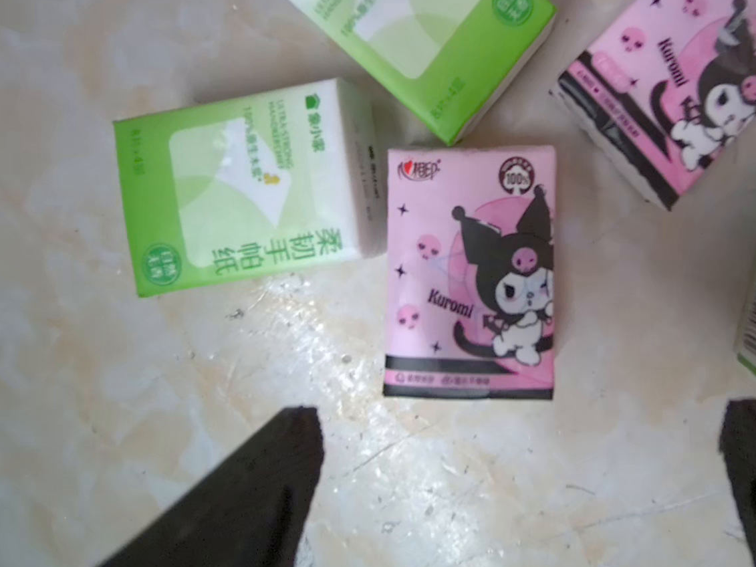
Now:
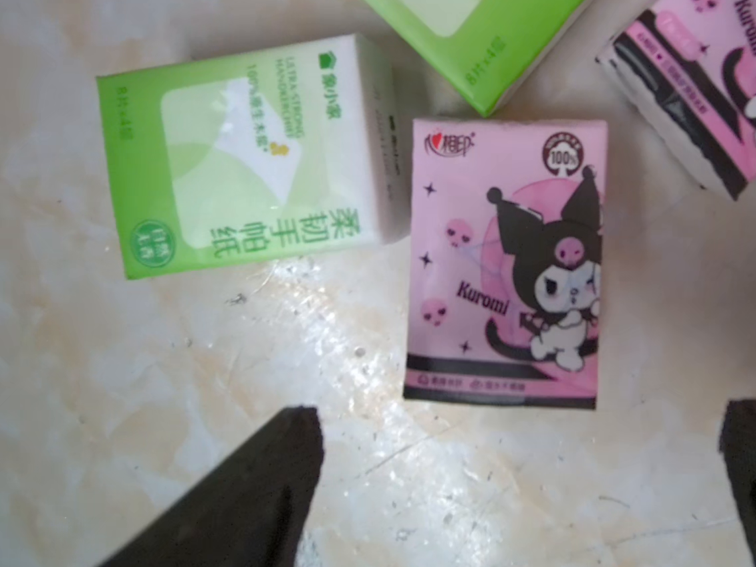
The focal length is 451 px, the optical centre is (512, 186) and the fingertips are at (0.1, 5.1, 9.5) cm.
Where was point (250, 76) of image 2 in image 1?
[246, 117]
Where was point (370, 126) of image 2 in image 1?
[350, 156]
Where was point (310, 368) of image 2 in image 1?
[302, 375]
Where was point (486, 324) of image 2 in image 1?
[453, 325]
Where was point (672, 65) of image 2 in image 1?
[607, 97]
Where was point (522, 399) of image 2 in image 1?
[487, 392]
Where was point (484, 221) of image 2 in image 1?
[450, 236]
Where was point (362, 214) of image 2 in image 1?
[344, 233]
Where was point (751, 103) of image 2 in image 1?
[676, 127]
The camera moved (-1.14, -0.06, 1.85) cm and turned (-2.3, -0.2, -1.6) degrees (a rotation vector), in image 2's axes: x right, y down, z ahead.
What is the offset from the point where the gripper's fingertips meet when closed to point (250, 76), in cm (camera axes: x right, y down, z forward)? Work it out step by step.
In image 1: (246, 117)
Lens distortion: small, but non-square pixels can throw off triangulation
Estimated depth ≈ 11.8 cm
Right of the camera ≈ -6.9 cm
Down from the camera ≈ -2.7 cm
Offset = (right, down, depth) − fingertips = (-6.9, -2.7, 11.8) − (0.1, 5.1, 9.5) = (-7.0, -7.8, 2.3) cm
Between the fingers? no
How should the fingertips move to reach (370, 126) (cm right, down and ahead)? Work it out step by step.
In image 1: (350, 156)
Lens distortion: small
With the camera's turn undone = (350, 156) rotated by (2.3, 0.2, 1.6) degrees = (352, 133)
Disparity in x = 352 − 370 = -18 px
Pixels from centre = 352 − 512 = -160 px
Depth = (focal length × move right − pixels from centre × move ahead) ÷ disparity = (451 × (-1.14) − (-160) × 1.85) ÷ (-18) = (-514.14 − (-296)) ÷ (-18) = -218.14 ÷ (-18) = 12.1 cm
Right of the camera = (x − centre x) × depth ÷ focal length = (370 − 512) × 12.1 ÷ 451 = -3.8 cm
Down from the camera = (y − centre y) × depth ÷ focal length = (126 − 186) × 12.1 ÷ 451 = -1.6 cm
Offset = (right, down, depth) − fingertips = (-3.8, -1.6, 12.1) − (0.1, 5.1, 9.5) = (-3.9, -6.7, 2.6) cm
Between the fingers? no
